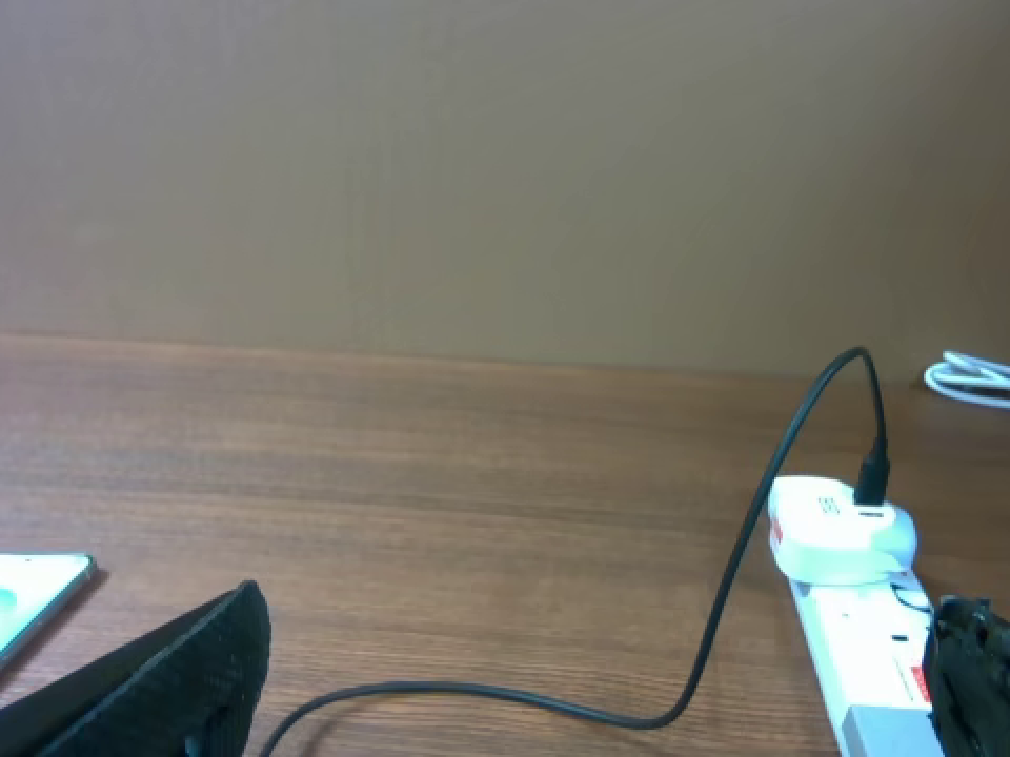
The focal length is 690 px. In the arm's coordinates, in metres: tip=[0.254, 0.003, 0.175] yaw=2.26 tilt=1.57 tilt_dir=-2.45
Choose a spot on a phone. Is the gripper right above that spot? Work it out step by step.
Phone: at (1, 591)
Spot straight below the gripper: below the image
Error right in the image ≈ -0.286 m
Error up in the image ≈ 0.183 m
Image right, in the arm's axes = (cos(yaw), sin(yaw)) = (cos(2.26), sin(2.26)) = (-0.636, 0.772)
Image up, in the arm's axes = (-sin(yaw), cos(yaw)) = (-0.772, -0.636)
Move = error right × image right + error up × image up = -0.286 × (-0.636, 0.772) + 0.183 × (-0.772, -0.636) = (0.041, -0.337) m
Goal = tip + move = (0.254, 0.003) + (0.041, -0.337) = (0.295, -0.334) m
Distance to move = √(0.041² + (-0.337)²) = 0.339 m
Lined up (within 0.02 m)? 0.339 ≥ 0.02, so no
